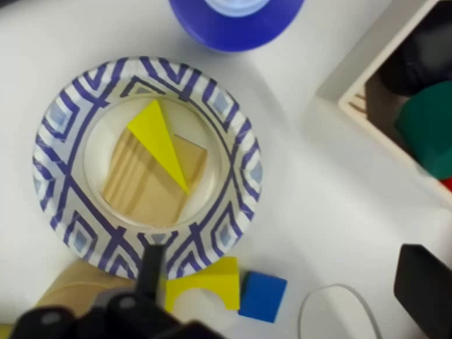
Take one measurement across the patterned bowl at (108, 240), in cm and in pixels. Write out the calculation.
True size ≈ 14.7 cm
Edges: (34, 168), (261, 168)
Size in pixels = 261 - 34 = 227 px
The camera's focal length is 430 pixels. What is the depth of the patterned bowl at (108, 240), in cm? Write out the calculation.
Depth = focal length × true size / size in pixels = 430 × 14.7 / 227 = 27.8 cm
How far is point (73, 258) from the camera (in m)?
0.342
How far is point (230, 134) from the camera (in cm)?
27.4
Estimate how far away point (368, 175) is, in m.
0.313
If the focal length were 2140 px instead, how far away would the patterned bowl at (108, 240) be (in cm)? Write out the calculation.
Depth = focal length × true size / size in pixels = 2140 × 14.7 / 227 = 138.6 cm
